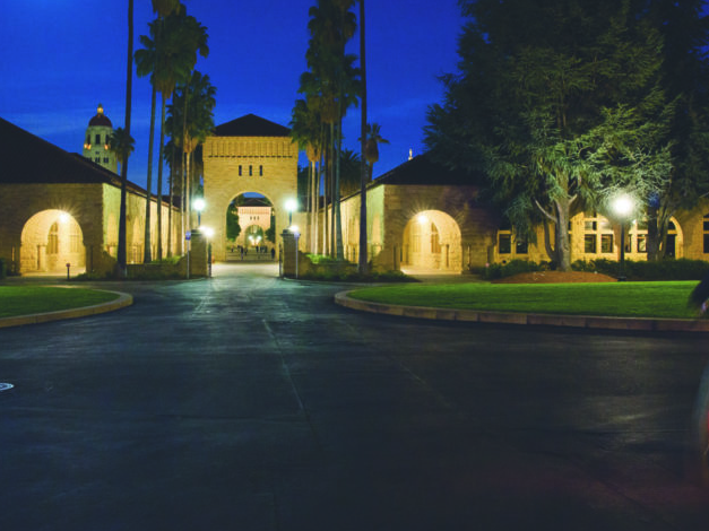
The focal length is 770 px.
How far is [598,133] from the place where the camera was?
107 ft

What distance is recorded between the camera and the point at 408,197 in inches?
1728

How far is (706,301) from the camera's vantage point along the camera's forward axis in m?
5.53

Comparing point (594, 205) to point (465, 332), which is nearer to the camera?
point (465, 332)

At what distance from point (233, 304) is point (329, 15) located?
26.4 metres

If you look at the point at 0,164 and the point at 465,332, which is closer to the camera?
the point at 465,332

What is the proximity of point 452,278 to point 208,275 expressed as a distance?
481 inches

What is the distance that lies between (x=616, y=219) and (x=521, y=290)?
1202 centimetres

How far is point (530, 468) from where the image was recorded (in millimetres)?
5456

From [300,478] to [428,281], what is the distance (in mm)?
29235

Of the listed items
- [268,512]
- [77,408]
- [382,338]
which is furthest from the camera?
[382,338]

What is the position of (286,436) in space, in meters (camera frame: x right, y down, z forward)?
(-0.55, 1.39, 6.25)

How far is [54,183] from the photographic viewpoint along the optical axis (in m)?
41.5

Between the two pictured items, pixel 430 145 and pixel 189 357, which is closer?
pixel 189 357

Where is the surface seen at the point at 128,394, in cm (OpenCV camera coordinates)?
(-239, 137, 803)

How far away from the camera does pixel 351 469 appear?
5.35 m

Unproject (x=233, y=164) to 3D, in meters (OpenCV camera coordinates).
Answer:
(-11.78, -9.83, 74.06)

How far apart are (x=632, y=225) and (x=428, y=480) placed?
3957cm

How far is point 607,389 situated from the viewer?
28.5 feet

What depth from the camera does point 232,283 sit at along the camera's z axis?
110ft

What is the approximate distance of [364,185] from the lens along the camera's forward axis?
34.9 m

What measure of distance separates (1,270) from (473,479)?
116 ft

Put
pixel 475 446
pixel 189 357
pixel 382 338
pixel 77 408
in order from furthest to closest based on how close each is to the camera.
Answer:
pixel 382 338 → pixel 189 357 → pixel 77 408 → pixel 475 446
